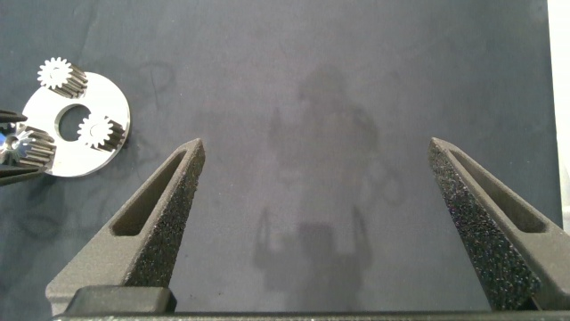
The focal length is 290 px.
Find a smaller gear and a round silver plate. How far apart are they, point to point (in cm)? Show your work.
Smaller gear: pixel (101, 132), depth ≈ 33.4 cm
Round silver plate: pixel (77, 160), depth ≈ 35.3 cm
Offset in the image plane ≈ 5.3 cm
Depth offset = 35.3 − 33.4 = 1.9 cm
Total distance = √(offset in the image plane² + depth offset²) = √(5.3² + 1.9²) = 5.6 cm
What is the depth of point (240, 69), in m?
0.38
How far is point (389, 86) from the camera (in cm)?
36.8
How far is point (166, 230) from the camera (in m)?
0.09
